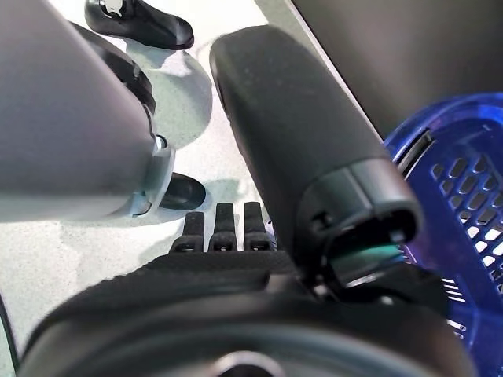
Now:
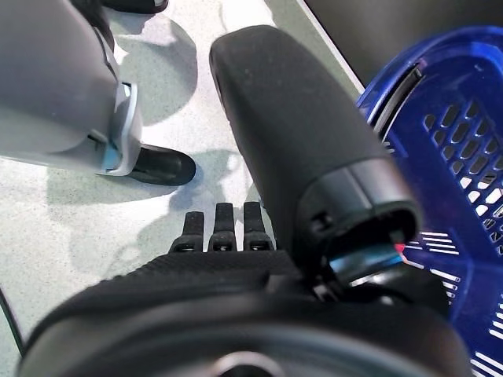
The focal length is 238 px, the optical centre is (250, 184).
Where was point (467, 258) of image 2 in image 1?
[473, 307]
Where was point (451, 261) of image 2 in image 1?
[457, 309]
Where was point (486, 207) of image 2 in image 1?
[493, 259]
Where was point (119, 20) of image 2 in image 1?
[146, 53]
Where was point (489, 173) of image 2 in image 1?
[496, 226]
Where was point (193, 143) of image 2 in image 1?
[205, 170]
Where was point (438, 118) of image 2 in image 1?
[447, 169]
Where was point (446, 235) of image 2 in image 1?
[453, 281]
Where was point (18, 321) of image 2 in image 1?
[16, 338]
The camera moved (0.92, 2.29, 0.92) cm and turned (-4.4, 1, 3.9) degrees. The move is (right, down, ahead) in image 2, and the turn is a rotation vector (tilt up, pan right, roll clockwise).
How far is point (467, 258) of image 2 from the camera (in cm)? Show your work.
In image 1: (473, 307)
Lens distortion: small
Without the rotation = (473, 307) rotated by (4.4, -1, -3.9) degrees = (465, 269)
Shift in y = 269 - 258 = 11 px
Pixels from centre = 269 - 184 = 85 px
Depth = (focal length · move down - pixels from centre · move ahead) / shift = (238 · 2.29 - 85 · 0.92) / 11 = (545.02 - 78.2) / 11 = 466.82 / 11 = 42.4 cm
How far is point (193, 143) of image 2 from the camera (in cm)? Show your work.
In image 1: (205, 170)
Lens distortion: small
Without the rotation = (205, 170) rotated by (4.4, -1, -3.9) degrees = (199, 155)
Shift in y = 155 - 143 = 12 px
Pixels from centre = 155 - 184 = -29 px
Depth = (focal length · move down - pixels from centre · move ahead) / shift = (238 · 2.29 - (-29) · 0.92) / 12 = (545.02 - (-26.68)) / 12 = 571.7 / 12 = 47.6 cm
